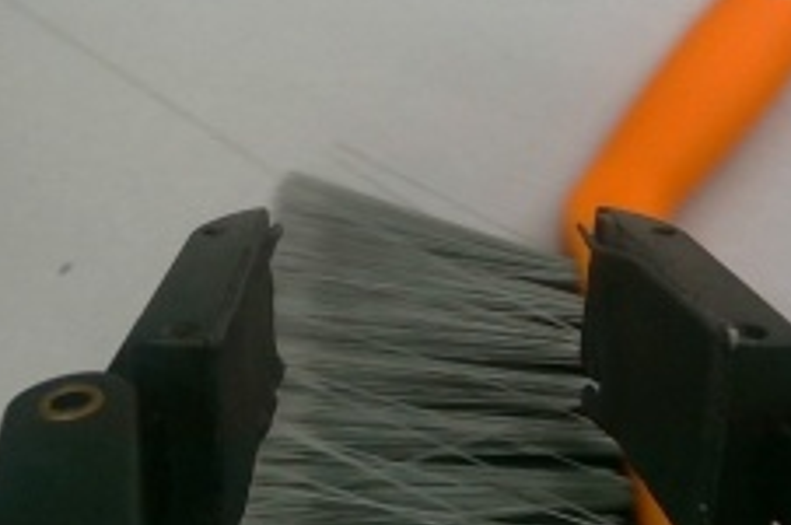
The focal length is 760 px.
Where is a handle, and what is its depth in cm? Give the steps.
Position in the image: (733, 61)
Edges: (669, 59), (747, 124)
Size in the image = sqrt((747 - 669)**2 + (124 - 59)**2) = 102 px
Physical size ~ 2.3 cm
Distance from the camera = focal length * physical size / size in the image = 760 * 2.3 / 102 = 17.1 cm
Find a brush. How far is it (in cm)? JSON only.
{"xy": [453, 523], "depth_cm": 11.5}
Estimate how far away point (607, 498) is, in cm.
11.4
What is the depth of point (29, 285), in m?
0.17
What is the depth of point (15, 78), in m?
0.21
